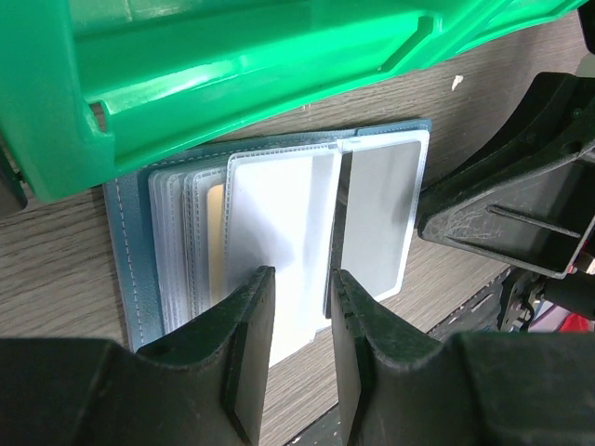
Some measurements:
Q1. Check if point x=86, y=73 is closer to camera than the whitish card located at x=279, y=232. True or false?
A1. true

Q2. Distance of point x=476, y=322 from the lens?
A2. I'd estimate 38.0 centimetres.

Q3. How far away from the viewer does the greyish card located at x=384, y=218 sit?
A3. Roughly 20.4 centimetres from the viewpoint.

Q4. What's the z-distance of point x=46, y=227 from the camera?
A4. 11.2 centimetres.

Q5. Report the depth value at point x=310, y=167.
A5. That's 15.9 centimetres.

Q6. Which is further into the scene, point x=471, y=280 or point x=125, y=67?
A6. Point x=471, y=280 sits farther back.

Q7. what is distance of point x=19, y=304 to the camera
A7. Maybe 11.5 centimetres.

